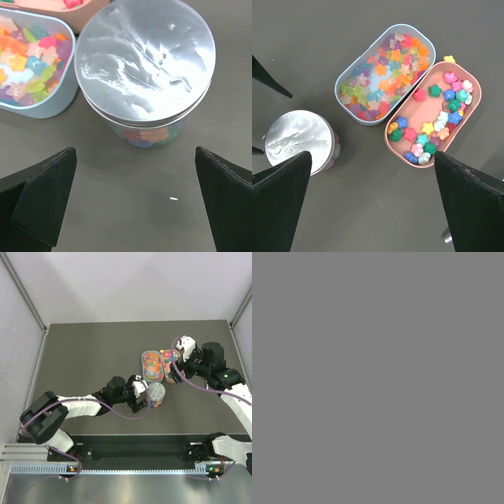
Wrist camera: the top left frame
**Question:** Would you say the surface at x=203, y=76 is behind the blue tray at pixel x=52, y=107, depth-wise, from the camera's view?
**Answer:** no

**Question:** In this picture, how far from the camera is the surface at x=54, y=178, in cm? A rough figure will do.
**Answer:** 11 centimeters

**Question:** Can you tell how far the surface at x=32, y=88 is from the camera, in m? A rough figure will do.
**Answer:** 0.22 meters

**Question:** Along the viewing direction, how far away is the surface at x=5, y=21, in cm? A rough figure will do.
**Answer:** 24 centimeters

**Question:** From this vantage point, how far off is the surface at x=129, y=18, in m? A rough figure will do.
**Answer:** 0.13 meters

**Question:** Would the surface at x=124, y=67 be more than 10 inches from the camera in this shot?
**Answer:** no

